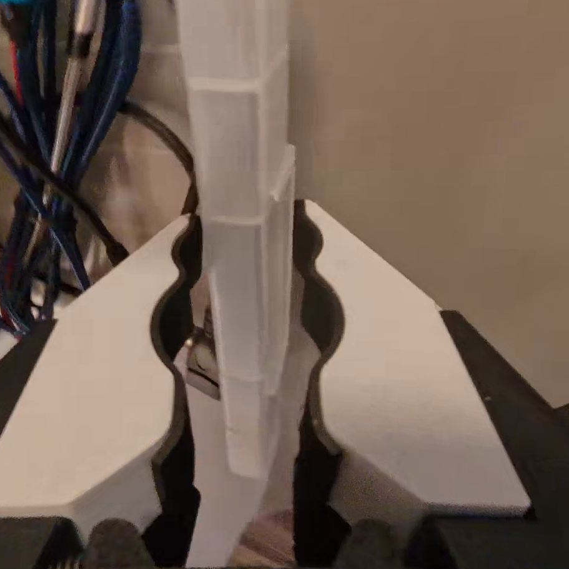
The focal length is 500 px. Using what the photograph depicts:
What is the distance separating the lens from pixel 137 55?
0.137 metres

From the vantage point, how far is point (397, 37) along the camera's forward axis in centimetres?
13.0

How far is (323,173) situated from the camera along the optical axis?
0.528 ft

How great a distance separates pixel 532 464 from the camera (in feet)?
0.237

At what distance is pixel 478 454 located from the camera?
7.3 centimetres

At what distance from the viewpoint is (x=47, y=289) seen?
19.9 cm

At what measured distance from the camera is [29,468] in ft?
0.217
